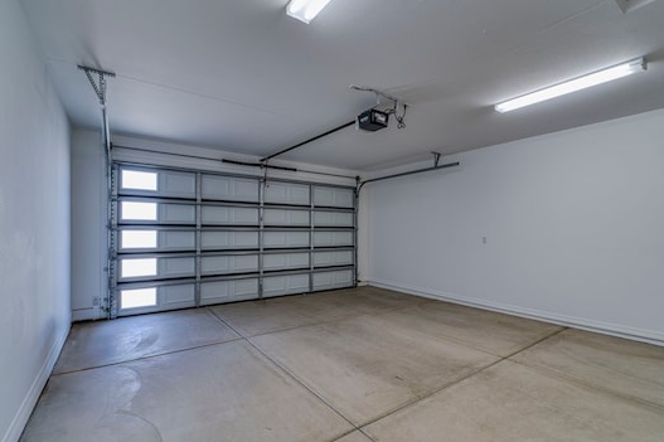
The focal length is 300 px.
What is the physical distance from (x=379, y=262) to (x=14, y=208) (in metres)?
6.34

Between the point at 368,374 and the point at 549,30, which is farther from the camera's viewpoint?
the point at 368,374

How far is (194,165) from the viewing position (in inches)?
210

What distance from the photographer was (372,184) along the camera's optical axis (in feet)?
24.9

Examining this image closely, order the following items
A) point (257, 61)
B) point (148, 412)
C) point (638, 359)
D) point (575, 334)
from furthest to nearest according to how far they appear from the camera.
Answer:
point (575, 334)
point (638, 359)
point (257, 61)
point (148, 412)

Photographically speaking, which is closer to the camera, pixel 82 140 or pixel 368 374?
pixel 368 374

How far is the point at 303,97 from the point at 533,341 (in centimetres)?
402

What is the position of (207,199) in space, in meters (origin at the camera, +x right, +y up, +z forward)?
(-2.26, 0.38, 5.44)

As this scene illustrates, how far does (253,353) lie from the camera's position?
3.22 metres

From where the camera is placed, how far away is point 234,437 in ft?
6.20

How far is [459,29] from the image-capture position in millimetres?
2186

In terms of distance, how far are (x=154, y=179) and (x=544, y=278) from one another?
6411mm

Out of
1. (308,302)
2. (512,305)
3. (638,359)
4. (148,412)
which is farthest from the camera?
(308,302)

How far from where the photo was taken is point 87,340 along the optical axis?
3558 millimetres

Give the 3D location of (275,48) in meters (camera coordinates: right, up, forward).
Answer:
(-0.45, 1.37, 2.43)

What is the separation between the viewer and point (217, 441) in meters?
1.86

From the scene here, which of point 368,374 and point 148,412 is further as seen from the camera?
point 368,374

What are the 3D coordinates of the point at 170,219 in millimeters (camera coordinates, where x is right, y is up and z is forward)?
(-2733, 11, 5079)

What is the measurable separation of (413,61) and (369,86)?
22.0 inches

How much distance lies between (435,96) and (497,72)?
636 mm

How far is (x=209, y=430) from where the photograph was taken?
1961 mm

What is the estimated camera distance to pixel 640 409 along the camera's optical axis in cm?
221

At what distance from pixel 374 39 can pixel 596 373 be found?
12.0 feet
